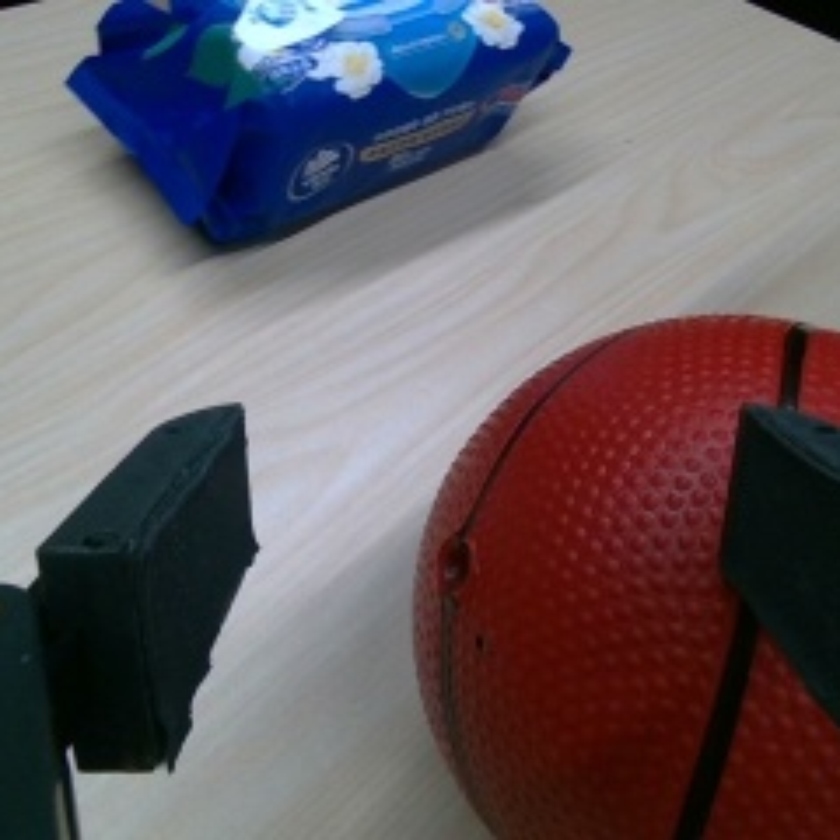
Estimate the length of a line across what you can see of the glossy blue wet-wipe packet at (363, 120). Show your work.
True span ≈ 18.0 cm
Edges: (103, 120), (505, 120)
Apparent span = 505 - 103 = 402 px
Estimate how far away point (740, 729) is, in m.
0.100
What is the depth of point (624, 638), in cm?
11.0
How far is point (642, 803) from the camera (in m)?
0.106
